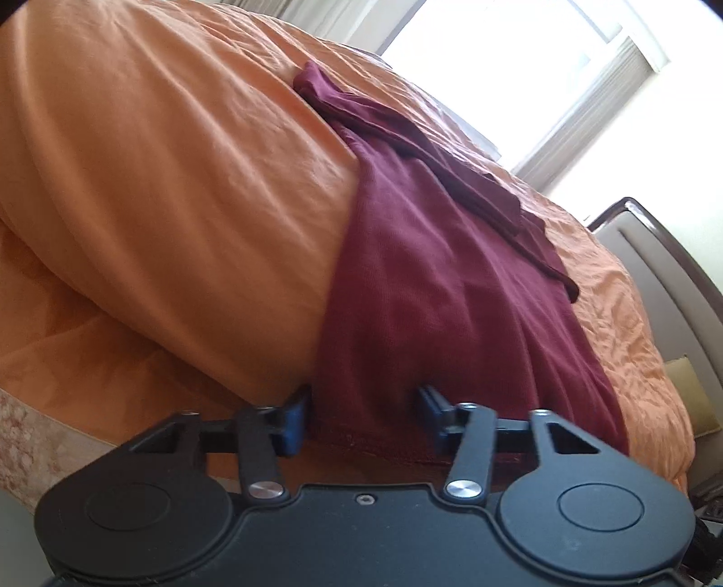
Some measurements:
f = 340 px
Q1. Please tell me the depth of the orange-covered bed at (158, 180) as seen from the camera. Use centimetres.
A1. 12.6 cm from the camera.

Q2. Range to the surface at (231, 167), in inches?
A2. Approximately 5.8 in.

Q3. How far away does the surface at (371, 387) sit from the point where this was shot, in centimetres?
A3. Close to 14.5 cm.

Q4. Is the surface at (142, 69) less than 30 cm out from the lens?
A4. Yes.

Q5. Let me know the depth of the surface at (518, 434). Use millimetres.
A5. That's 90 mm.

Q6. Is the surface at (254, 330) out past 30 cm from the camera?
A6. No.

